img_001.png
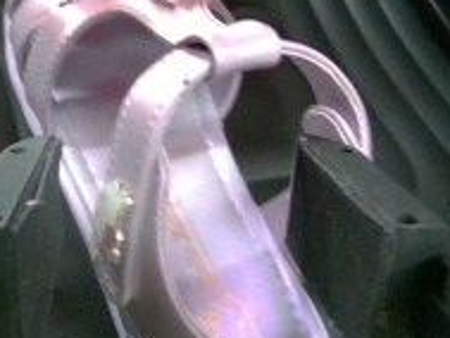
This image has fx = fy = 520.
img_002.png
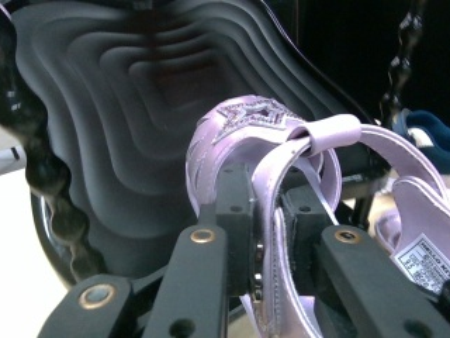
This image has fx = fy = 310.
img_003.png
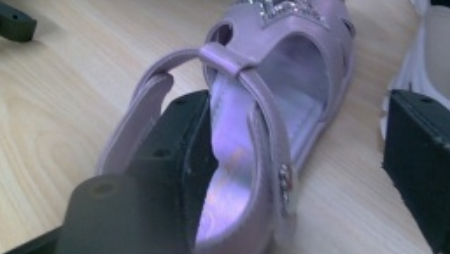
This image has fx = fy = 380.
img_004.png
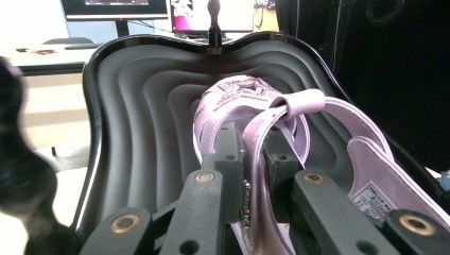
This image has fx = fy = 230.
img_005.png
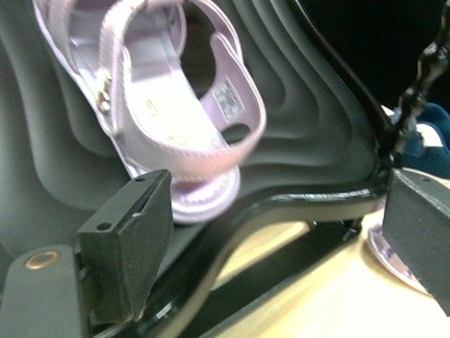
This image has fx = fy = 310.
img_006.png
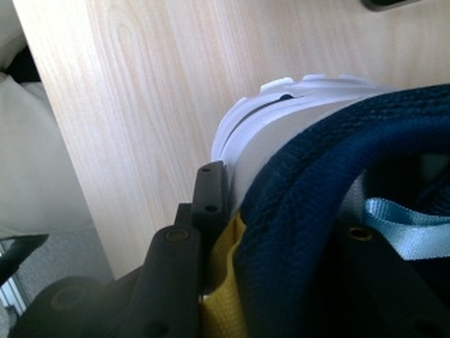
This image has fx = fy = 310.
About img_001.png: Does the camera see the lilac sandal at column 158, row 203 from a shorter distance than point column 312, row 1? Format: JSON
{"value": true}
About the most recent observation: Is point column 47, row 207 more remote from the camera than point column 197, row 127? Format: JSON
{"value": true}
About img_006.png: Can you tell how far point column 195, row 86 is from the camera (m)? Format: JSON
{"value_m": 0.22}
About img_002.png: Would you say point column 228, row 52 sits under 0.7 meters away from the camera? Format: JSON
{"value": true}
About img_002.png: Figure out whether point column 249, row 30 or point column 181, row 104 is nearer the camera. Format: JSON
{"value": "point column 181, row 104"}
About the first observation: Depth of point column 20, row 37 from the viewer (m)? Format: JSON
{"value_m": 0.15}
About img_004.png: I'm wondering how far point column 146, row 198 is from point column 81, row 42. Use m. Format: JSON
{"value_m": 1.76}
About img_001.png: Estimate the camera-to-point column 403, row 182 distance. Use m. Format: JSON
{"value_m": 0.21}
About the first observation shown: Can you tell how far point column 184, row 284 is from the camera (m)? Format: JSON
{"value_m": 0.14}
